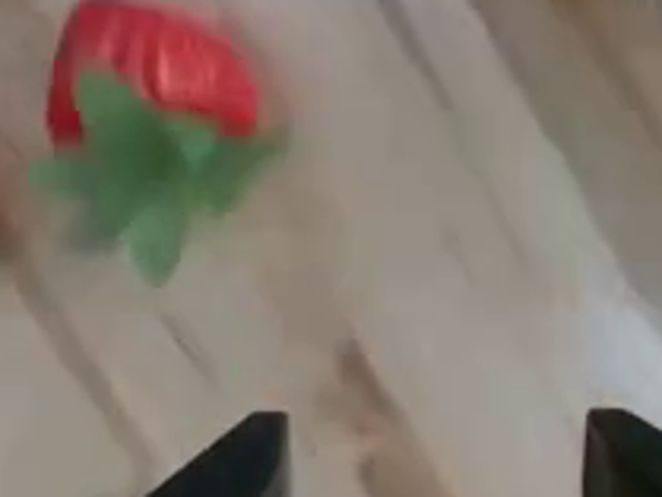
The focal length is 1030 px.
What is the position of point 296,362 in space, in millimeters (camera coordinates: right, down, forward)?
(-6, 20, 177)

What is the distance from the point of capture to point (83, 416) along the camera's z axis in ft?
0.618

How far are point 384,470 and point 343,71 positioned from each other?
0.069m

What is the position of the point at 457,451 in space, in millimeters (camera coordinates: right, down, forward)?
(22, 35, 174)

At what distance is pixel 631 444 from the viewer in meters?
0.094

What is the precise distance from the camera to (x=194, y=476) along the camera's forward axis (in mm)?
88

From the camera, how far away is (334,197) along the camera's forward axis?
16.9 centimetres

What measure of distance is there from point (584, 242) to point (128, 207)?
0.071m

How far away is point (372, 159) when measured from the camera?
16.6 centimetres

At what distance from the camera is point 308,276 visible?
173mm

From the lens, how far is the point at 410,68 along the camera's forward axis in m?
0.161

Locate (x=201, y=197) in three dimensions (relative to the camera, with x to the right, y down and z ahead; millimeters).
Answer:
(-21, -8, 167)

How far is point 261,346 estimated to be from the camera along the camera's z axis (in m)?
0.178

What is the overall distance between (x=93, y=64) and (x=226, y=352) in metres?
0.061

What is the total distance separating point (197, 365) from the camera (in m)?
0.181
